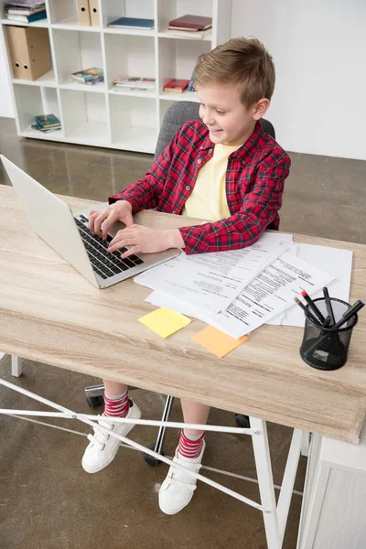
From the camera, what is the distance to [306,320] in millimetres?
917

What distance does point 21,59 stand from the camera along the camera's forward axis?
146 inches

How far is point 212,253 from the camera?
1.27m

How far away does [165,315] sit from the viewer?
1057 mm

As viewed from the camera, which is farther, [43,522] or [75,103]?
[75,103]

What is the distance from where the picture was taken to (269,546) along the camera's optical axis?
1279mm

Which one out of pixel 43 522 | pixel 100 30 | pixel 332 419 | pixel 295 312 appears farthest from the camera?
pixel 100 30

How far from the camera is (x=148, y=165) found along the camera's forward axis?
3.69 meters

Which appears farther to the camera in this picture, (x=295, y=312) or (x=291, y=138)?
(x=291, y=138)

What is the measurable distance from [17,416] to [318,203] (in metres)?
2.22

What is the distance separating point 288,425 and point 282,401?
47 mm

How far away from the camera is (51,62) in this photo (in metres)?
3.96

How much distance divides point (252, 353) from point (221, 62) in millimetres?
749

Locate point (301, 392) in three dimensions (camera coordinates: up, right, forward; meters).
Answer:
(-0.21, 0.21, 0.90)

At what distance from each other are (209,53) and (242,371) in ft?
2.77

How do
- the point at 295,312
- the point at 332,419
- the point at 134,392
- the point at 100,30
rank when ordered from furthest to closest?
the point at 100,30, the point at 134,392, the point at 295,312, the point at 332,419

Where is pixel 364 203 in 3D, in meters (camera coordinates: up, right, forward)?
(0.45, 1.14, 3.23)

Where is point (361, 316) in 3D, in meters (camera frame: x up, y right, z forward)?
(-0.09, 0.38, 1.08)

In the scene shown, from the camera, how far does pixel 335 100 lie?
3521 mm

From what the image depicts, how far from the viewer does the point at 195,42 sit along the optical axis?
11.6 feet

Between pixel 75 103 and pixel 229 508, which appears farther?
pixel 75 103

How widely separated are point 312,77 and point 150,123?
50.0 inches

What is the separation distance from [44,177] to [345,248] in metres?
2.67
